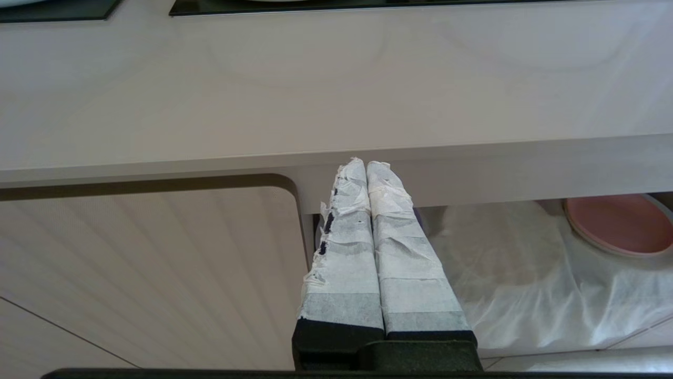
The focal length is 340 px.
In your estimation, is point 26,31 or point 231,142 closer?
point 231,142

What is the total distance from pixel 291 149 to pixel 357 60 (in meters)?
0.15

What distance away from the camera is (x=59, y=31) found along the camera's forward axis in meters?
0.43

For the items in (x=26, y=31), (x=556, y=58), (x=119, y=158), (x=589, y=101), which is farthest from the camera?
(x=26, y=31)

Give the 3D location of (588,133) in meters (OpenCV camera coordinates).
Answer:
(0.220, -0.052, 0.297)

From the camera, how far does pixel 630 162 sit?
1.076 feet

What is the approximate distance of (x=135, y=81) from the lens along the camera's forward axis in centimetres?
36.1

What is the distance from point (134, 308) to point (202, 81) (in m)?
0.35

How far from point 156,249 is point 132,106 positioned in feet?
0.51

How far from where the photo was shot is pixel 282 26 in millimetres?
430

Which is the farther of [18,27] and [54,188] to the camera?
[18,27]

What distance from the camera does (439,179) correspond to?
329 mm

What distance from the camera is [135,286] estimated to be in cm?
44.4

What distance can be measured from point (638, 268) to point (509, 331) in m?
0.27

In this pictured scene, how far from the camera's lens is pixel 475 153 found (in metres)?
0.30

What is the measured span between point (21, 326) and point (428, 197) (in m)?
0.64

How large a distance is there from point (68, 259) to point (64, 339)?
0.31 metres

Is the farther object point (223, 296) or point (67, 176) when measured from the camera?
point (223, 296)

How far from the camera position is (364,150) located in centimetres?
28.7

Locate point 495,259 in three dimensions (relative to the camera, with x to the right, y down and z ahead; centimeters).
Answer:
(32.5, 13.4, 69.8)

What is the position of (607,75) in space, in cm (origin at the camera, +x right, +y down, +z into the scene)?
(28.4, -12.3, 35.6)

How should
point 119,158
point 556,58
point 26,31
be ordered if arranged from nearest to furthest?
point 119,158 < point 556,58 < point 26,31

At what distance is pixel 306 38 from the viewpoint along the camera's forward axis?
41.0cm
